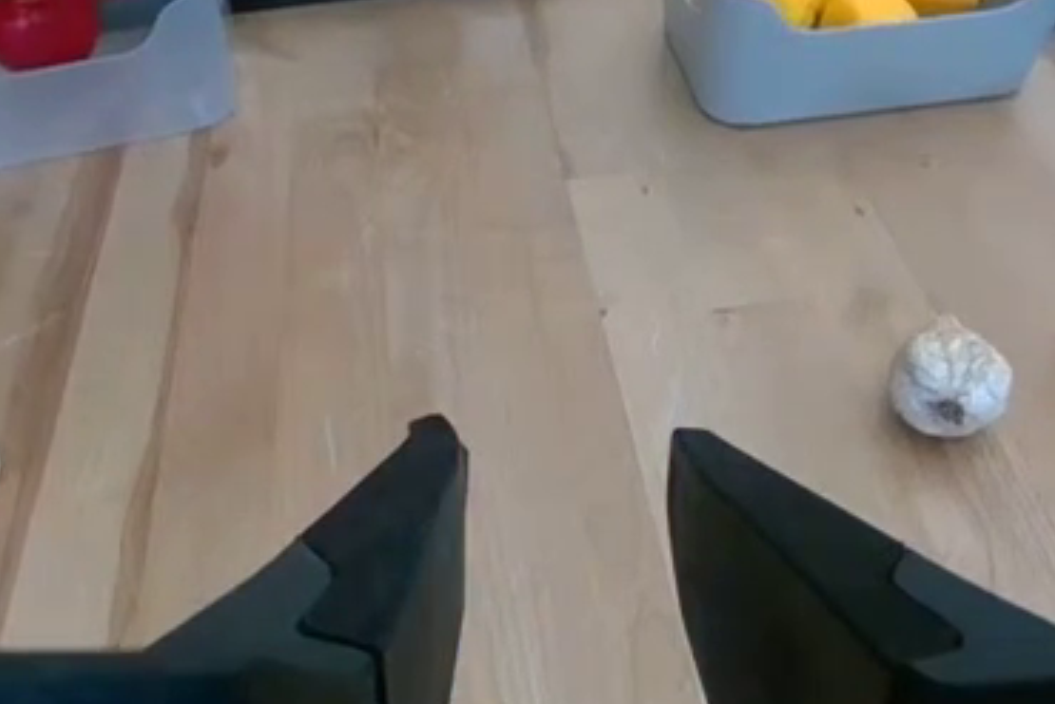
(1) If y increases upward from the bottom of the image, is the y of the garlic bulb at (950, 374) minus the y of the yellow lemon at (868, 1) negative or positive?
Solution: negative
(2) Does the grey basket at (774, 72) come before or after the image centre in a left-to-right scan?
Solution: after
